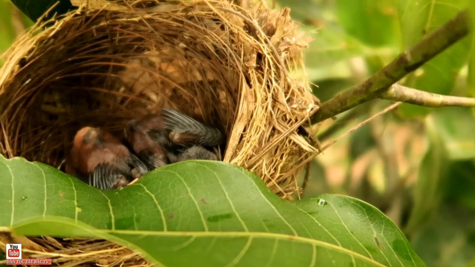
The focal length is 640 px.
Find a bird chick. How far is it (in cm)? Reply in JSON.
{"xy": [102, 160], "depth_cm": 23.4}
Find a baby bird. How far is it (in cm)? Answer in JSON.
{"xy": [171, 138], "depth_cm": 24.4}
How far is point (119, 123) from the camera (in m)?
0.268
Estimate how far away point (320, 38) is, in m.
0.259
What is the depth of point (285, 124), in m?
0.202
